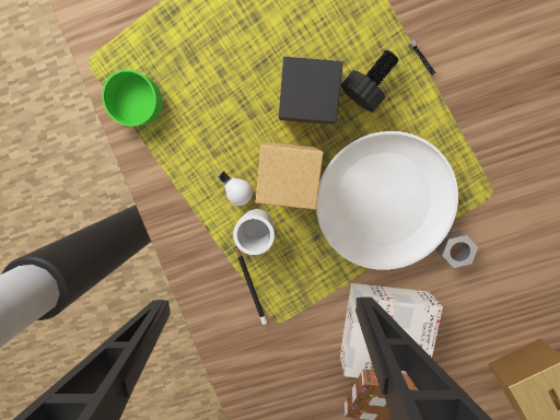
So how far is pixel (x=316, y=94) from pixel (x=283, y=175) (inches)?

4.1 in

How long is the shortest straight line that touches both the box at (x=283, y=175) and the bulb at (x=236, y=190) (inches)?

0.6 in

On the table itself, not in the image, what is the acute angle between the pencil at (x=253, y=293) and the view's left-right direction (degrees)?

72 deg

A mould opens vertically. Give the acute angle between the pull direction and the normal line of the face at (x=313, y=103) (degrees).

0 deg

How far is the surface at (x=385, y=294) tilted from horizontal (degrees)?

90 deg

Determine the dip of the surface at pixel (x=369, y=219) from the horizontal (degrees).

0 deg

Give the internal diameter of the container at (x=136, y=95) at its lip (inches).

2.3 in

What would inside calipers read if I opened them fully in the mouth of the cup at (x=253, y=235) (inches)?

1.5 in

